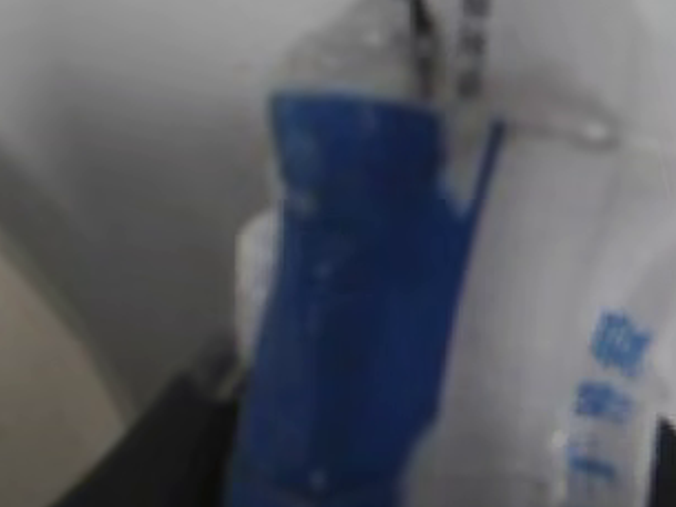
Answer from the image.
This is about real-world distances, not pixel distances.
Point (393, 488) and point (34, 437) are 0.11 m apart.
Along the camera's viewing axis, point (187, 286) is 0.19 m out.
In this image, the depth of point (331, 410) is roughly 0.08 m.
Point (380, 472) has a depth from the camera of 0.08 m.
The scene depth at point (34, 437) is 0.18 m.
